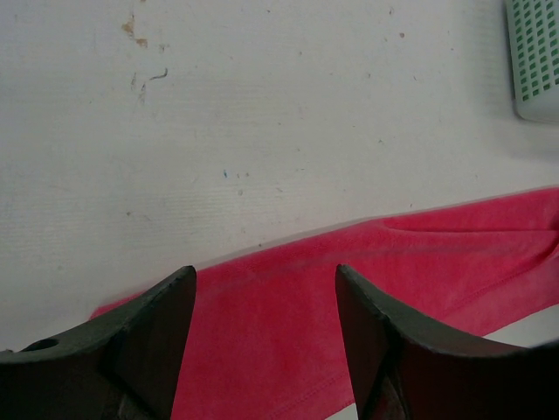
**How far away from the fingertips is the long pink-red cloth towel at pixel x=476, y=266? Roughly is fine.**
0.29 metres in a straight line.

